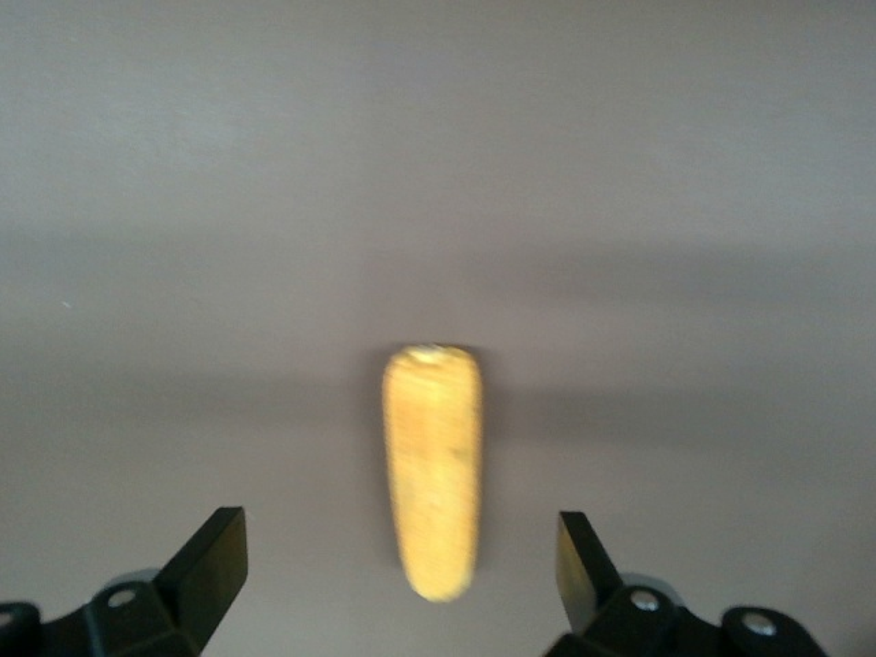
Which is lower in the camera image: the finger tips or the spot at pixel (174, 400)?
the finger tips
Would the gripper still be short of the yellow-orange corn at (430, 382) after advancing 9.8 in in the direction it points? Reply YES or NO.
NO
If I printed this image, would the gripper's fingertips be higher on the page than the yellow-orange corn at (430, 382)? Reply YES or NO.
NO
